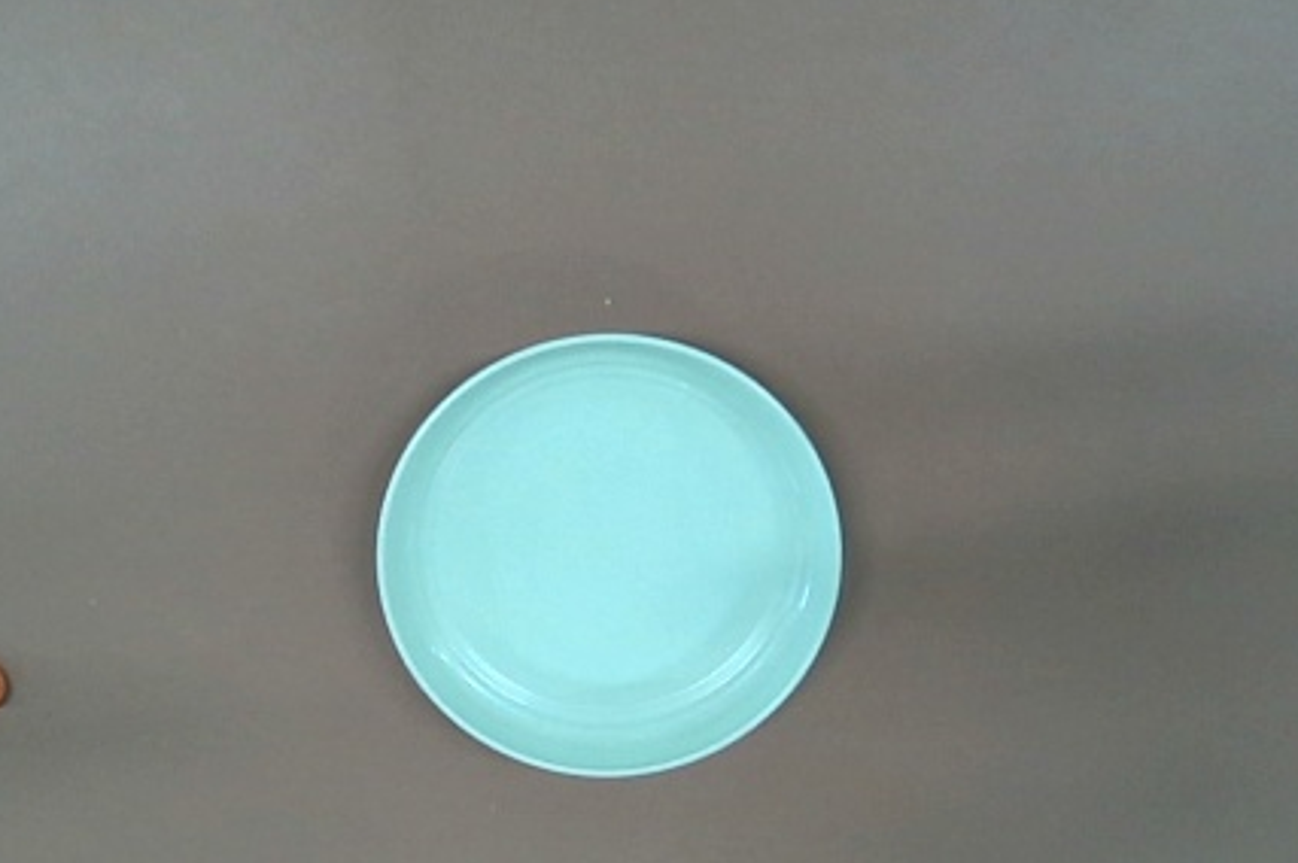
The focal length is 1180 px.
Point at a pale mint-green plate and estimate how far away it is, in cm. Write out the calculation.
Pixel: (612, 515)
Endpoints: (378, 556), (840, 556)
Span in pixels = 840 − 378 = 462 px
Real span ≈ 19.7 cm
Depth = focal length × real span ÷ span in pixels = 1180 × 19.7 ÷ 462 = 50.3 cm
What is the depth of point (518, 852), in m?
0.570
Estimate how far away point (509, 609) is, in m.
0.530
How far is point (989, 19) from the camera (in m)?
0.465
